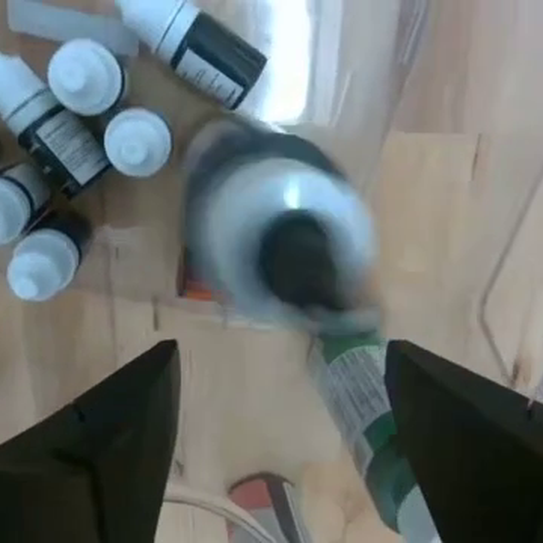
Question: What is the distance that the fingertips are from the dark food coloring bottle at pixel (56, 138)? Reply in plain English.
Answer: About 8.9 cm from the dark food coloring bottle at pixel (56, 138).

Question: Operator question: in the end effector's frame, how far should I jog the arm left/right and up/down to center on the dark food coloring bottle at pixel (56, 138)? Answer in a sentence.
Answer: The sideways and vertical offset from the gripper's axis to the dark food coloring bottle at pixel (56, 138) is 6.2 cm left and 4.3 cm up.

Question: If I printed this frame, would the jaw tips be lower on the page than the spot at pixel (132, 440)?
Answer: No.

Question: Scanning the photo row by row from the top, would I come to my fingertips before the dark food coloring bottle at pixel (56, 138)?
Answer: No.

